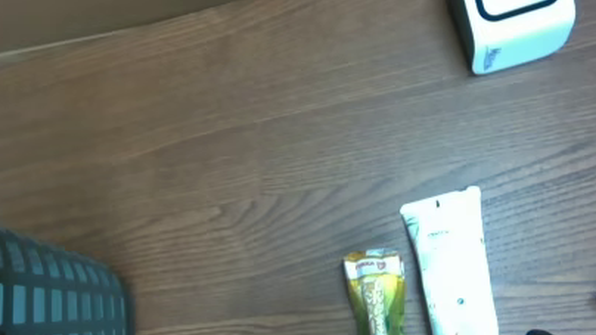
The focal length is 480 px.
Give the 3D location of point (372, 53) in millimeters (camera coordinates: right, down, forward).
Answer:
(81, -126, 546)

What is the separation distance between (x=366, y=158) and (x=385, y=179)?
3.0 cm

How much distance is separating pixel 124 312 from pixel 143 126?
0.222 meters

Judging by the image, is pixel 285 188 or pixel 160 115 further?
pixel 160 115

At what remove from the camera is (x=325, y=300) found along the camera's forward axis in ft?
1.583

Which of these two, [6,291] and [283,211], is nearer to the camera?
[6,291]

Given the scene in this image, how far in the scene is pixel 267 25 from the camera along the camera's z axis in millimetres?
581

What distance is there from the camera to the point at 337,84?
544 millimetres

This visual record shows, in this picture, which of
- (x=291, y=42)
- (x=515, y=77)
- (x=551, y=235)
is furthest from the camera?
(x=291, y=42)

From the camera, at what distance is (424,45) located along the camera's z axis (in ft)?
1.767

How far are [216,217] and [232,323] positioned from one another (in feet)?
0.379

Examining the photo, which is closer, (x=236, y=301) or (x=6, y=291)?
(x=6, y=291)

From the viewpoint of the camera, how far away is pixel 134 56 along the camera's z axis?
604 millimetres

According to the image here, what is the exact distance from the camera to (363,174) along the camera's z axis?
51.1cm

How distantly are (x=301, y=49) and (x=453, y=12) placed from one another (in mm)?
167

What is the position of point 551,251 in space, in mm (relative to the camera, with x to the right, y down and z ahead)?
(233, 79, 461)

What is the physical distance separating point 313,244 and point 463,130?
0.192m

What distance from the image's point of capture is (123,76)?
0.599 metres

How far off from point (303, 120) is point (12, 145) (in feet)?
1.274

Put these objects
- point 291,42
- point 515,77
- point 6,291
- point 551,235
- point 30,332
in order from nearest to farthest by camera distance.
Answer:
point 6,291 < point 30,332 < point 551,235 < point 515,77 < point 291,42

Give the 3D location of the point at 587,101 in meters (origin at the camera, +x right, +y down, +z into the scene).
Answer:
(0.281, -0.064, 0.493)

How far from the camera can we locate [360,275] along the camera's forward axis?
1.461 feet

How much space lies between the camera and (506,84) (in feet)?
1.677
